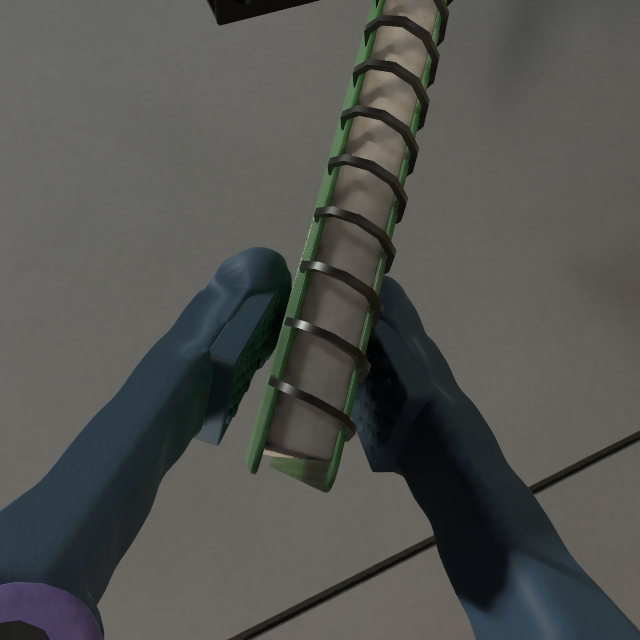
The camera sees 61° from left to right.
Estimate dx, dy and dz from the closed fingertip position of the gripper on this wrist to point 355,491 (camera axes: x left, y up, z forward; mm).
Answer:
(-33, -149, 332)

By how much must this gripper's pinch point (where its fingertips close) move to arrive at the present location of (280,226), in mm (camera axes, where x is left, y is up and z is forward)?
(35, 88, 390)

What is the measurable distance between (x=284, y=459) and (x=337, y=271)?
9.0cm

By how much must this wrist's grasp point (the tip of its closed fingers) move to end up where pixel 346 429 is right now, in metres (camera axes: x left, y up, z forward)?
(-0.006, -0.016, -0.067)

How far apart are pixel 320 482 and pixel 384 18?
6.9 cm

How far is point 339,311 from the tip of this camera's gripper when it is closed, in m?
0.060

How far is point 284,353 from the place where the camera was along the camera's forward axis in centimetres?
7.3

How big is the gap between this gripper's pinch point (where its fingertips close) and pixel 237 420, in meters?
0.354

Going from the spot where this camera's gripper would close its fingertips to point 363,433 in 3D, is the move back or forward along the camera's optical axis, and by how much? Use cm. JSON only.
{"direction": "back", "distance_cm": 1.9}

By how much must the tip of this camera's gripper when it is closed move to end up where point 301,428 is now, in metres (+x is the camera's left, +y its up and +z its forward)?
(0.000, -0.016, -0.064)

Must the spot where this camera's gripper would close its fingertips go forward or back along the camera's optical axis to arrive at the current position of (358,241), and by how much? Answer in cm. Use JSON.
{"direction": "back", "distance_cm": 5.7}

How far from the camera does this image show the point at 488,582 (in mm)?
82

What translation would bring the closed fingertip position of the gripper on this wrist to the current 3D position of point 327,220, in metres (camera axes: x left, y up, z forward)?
(-0.004, 0.012, -0.057)

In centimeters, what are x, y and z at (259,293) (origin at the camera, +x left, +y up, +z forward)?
(1.3, 0.6, 11.5)

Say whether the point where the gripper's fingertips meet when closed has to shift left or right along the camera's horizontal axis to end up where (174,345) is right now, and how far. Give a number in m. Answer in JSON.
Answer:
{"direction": "left", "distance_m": 0.023}

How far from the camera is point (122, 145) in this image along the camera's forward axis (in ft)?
1.733

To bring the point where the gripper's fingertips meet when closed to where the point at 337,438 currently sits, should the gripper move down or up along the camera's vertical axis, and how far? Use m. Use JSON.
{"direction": "down", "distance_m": 0.018}

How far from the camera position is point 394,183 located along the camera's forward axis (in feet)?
0.247

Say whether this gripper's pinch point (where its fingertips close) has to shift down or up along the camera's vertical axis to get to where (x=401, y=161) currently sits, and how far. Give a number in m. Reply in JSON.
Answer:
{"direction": "up", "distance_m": 0.022}
